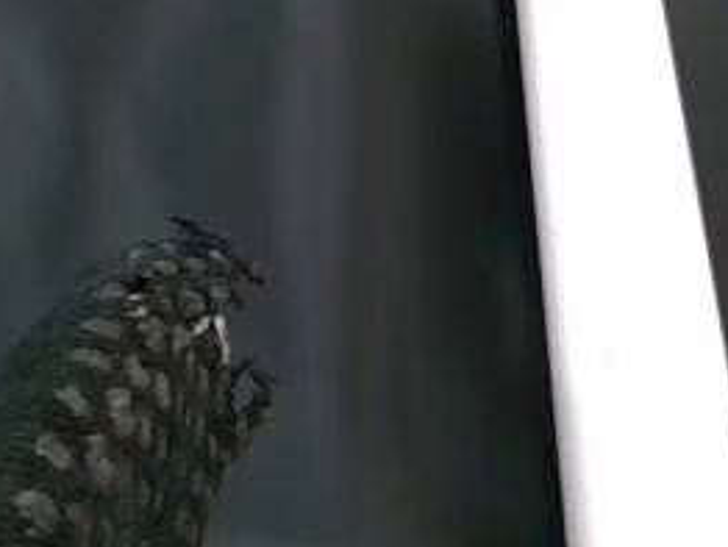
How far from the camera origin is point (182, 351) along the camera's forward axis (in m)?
0.088

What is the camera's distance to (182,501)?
0.283 feet

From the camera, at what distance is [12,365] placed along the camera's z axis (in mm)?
77

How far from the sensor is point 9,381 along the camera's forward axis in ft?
0.243

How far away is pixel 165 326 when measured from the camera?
8.6cm
